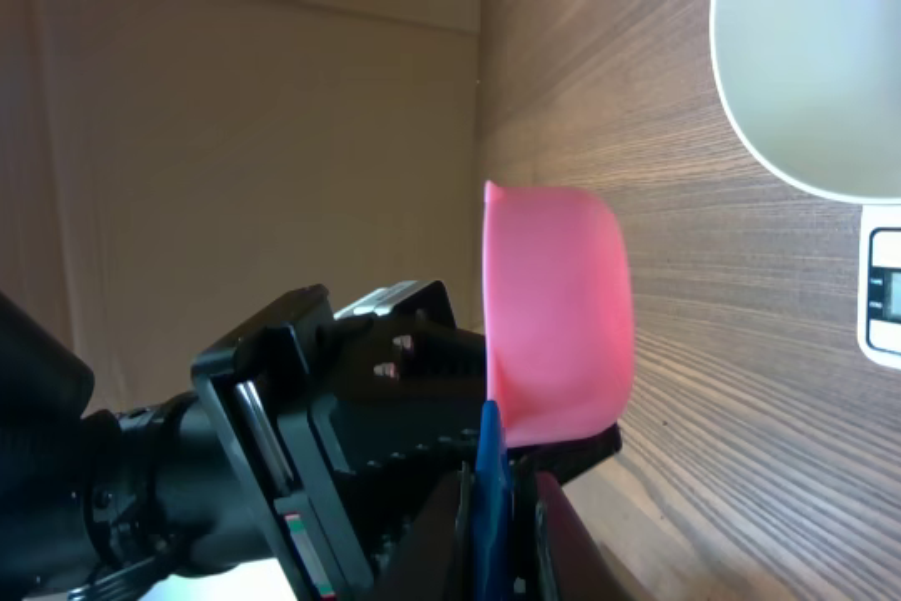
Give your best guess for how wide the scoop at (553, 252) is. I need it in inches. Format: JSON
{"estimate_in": 1.4}
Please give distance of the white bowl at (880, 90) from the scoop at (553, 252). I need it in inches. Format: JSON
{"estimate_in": 6.7}
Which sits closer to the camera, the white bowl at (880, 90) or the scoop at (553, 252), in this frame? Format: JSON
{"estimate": "scoop"}
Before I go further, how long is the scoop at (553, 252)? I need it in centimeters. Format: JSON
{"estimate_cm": 6.1}
